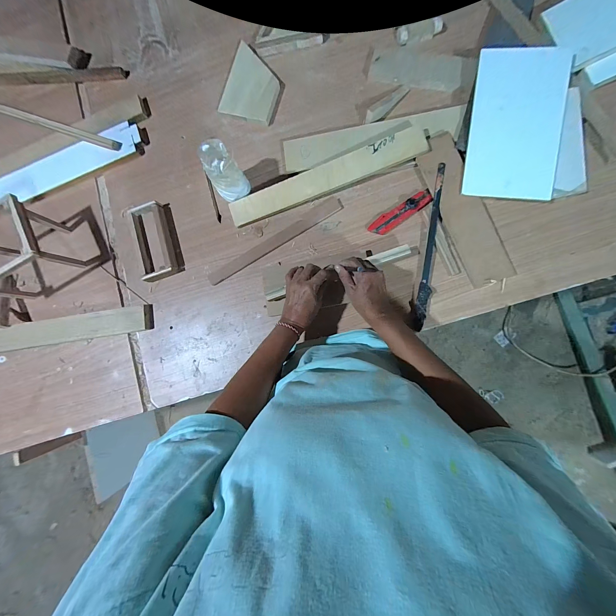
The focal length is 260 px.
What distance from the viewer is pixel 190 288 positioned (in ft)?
1.804

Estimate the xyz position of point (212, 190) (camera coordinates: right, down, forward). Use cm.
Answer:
(-20.5, -25.1, 55.4)

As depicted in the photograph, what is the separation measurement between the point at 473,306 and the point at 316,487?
439 millimetres

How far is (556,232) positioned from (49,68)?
1180 millimetres

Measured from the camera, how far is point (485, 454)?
210 mm

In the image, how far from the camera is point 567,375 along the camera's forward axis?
109.7 centimetres

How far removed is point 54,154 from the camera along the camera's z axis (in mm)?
602

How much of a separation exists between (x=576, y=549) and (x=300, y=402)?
8.37 inches

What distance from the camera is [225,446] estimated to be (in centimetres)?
27.1

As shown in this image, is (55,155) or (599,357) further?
(599,357)

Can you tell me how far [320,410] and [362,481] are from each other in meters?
0.073

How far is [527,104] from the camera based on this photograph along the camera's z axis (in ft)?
1.496

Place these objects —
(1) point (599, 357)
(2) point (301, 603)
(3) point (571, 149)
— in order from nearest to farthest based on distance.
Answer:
(2) point (301, 603) → (3) point (571, 149) → (1) point (599, 357)

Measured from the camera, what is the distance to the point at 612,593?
138mm

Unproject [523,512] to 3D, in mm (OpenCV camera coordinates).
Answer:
(149, 142, 179)

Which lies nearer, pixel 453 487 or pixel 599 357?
pixel 453 487

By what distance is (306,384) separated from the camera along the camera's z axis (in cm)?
30.2

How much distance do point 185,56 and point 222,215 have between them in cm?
39.7

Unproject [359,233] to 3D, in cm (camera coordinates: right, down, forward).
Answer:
(10.3, -14.9, 51.9)

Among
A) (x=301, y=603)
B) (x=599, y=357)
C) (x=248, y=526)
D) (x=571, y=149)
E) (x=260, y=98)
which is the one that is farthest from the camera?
(x=599, y=357)

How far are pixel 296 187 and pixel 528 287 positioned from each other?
0.472 metres

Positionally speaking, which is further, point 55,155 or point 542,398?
point 542,398

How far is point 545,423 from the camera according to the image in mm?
1127
